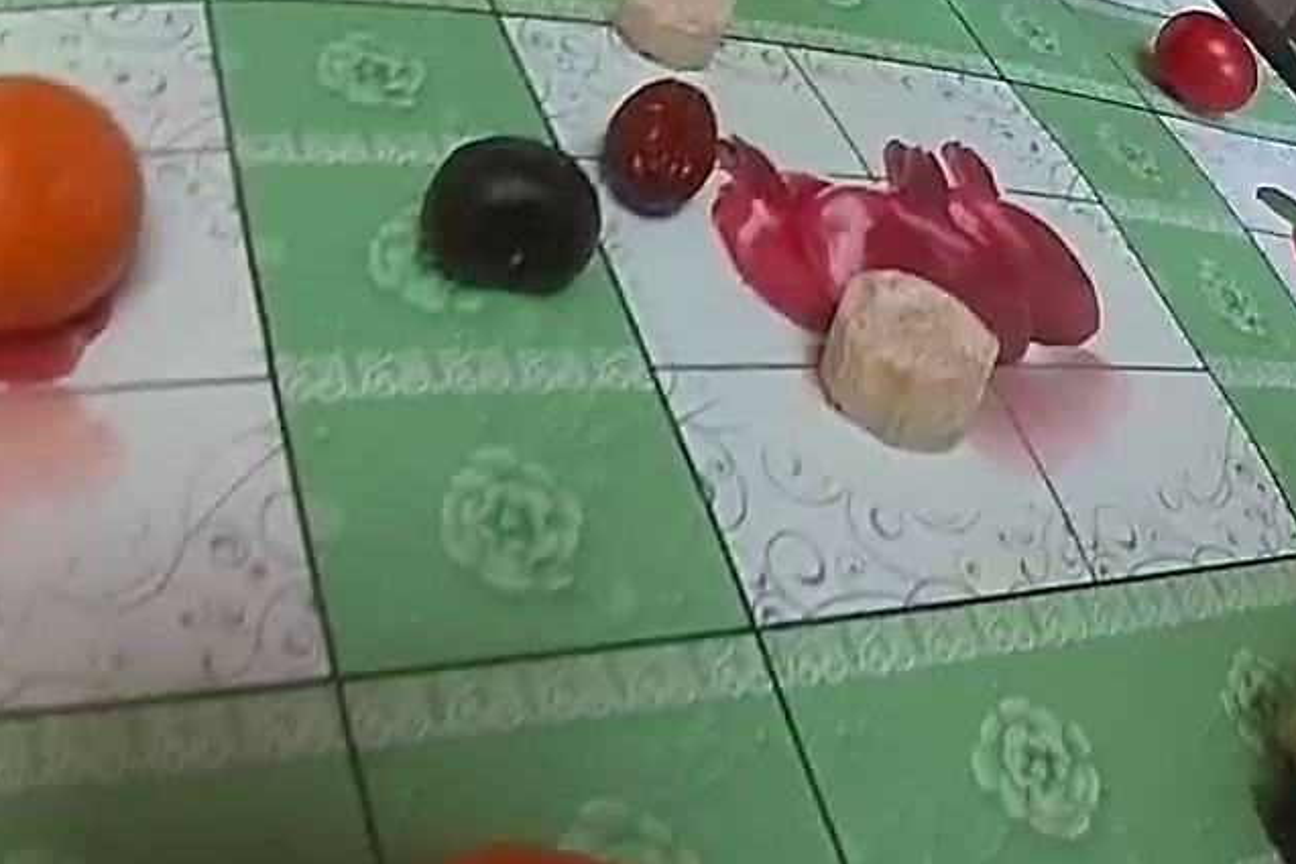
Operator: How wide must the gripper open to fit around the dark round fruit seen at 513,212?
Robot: 2.6 cm wide.
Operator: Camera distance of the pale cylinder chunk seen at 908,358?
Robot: 18.5 cm, roughly.
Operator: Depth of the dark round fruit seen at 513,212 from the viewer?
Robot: Approximately 17.5 cm.
